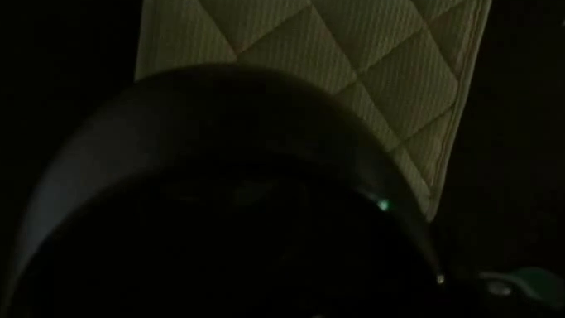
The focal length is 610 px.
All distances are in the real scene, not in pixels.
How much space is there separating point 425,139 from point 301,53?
0.101 metres

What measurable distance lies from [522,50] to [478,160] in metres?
0.080

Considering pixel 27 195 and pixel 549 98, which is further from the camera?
pixel 549 98

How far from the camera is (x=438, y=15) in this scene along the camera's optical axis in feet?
1.246

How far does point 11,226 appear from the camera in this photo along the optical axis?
0.363 metres

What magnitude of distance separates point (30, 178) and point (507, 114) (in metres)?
0.315

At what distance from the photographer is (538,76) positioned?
42.4 cm

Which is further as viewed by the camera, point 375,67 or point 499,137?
point 499,137

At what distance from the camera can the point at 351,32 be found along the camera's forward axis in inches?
14.52

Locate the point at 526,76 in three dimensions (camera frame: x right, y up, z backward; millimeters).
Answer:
(169, 57, -422)

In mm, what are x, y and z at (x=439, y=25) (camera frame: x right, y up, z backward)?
(98, 83, -381)

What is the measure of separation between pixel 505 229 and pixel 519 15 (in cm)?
15.2

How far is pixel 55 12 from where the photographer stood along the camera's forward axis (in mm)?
346

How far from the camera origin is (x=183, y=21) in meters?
0.346

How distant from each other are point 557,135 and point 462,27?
0.393 feet

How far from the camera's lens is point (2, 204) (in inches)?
14.16

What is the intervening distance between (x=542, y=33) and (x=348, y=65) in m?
0.148

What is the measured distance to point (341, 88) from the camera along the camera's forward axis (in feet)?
1.226

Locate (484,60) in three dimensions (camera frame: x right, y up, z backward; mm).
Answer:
(136, 66, -412)

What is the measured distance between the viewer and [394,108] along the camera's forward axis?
38.5cm

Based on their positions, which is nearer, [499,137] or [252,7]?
[252,7]
